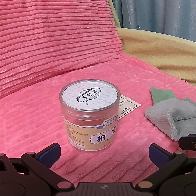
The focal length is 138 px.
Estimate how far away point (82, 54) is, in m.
0.486
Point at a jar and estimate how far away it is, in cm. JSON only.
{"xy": [89, 115], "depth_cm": 16.4}
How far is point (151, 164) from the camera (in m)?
0.193
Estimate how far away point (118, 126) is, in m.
0.258
